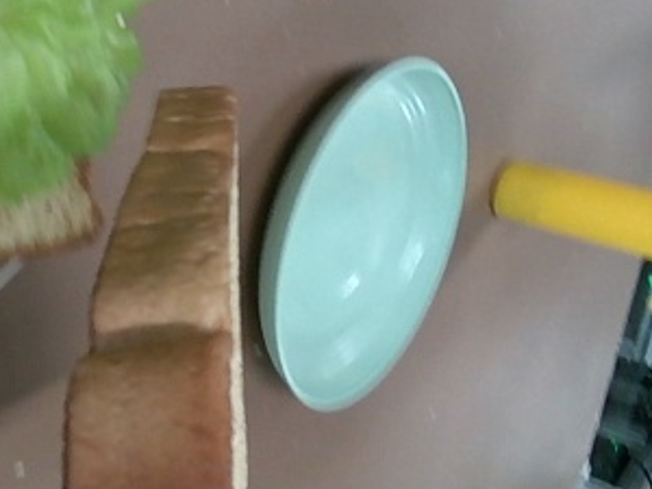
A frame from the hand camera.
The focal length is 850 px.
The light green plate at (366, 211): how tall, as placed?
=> Roughly 0.025 metres.
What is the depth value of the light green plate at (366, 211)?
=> Roughly 0.497 metres.
